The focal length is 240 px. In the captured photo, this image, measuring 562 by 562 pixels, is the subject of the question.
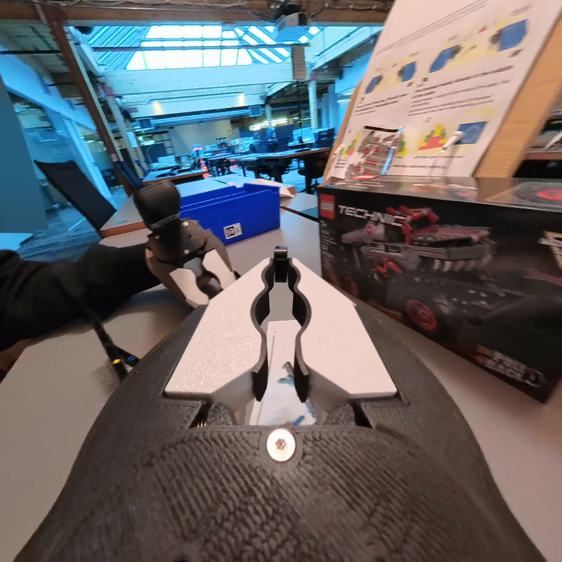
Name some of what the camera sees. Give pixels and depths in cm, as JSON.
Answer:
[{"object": "blue bin", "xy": [231, 210], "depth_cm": 53.5}, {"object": "leaning picture board", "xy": [441, 91], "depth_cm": 31.2}]

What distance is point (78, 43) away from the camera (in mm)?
4061

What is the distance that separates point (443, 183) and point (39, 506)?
42.2 cm

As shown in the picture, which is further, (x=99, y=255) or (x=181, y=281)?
(x=99, y=255)

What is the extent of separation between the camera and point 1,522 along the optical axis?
0.160 meters

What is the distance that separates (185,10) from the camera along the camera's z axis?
3.952 meters

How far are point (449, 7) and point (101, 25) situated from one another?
19.167 feet

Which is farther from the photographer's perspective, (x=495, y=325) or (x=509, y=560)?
(x=495, y=325)

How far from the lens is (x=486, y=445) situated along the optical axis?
0.162 metres

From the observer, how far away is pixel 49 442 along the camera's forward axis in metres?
0.204

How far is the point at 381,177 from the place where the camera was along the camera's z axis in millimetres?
304

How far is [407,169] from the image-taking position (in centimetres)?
33.9

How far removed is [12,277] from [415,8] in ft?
2.370

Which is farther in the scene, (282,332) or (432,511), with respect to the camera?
(282,332)

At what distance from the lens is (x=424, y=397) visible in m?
0.062

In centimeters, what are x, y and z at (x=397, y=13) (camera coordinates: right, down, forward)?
(19.9, -45.7, 40.3)

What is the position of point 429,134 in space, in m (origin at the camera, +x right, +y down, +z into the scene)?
(0.201, -0.198, 0.319)

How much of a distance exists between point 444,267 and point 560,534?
0.545 ft
